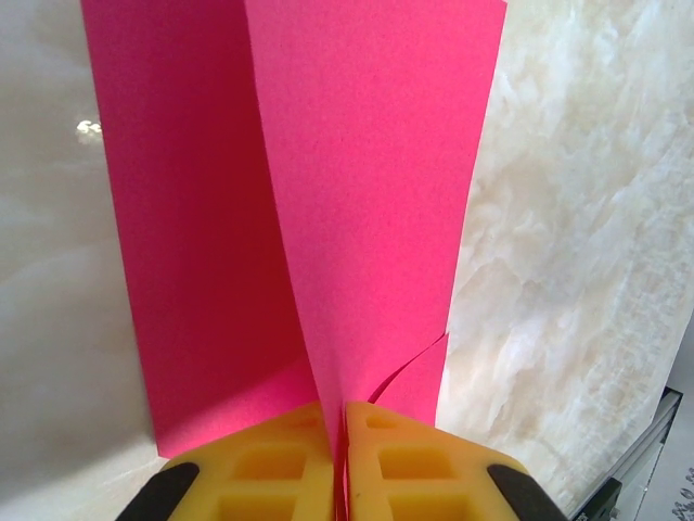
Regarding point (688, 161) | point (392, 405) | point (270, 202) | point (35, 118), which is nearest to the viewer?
point (35, 118)

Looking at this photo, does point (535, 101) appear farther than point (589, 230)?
No

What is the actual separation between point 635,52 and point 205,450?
22.2cm

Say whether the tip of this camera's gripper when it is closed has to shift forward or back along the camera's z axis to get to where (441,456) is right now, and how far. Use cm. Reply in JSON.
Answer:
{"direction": "back", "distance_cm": 2.6}

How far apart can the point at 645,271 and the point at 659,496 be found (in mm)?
525

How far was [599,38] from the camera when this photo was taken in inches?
6.23

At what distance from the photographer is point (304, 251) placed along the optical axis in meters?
0.099

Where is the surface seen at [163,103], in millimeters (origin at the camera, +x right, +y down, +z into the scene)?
(-30, -27, 72)

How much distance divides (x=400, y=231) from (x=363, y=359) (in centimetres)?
3.8

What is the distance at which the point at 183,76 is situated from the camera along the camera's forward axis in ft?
0.236

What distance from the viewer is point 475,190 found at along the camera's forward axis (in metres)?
0.138

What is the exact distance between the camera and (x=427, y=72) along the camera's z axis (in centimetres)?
10.7

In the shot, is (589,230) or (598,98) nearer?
(598,98)

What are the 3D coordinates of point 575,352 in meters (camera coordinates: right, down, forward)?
(0.136, 0.051, 0.246)

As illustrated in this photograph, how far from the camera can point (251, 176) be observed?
8.5 centimetres

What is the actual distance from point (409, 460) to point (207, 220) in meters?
0.057

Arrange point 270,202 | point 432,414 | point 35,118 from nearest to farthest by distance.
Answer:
point 35,118 < point 270,202 < point 432,414

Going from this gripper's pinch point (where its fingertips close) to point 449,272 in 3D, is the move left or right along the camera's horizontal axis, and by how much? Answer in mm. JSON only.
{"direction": "right", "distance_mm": 35}

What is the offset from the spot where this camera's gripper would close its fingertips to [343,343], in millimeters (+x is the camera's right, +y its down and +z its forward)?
(0, -13, 21)

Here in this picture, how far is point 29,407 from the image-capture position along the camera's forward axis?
0.074 m

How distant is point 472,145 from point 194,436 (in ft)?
0.357

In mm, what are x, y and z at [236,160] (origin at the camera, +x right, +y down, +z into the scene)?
(-20, -20, 82)

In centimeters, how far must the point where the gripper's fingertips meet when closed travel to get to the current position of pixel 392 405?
4.9

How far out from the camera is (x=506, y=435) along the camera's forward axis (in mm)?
218

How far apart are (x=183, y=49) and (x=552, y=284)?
18.4 centimetres

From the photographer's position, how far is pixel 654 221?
26.6 cm
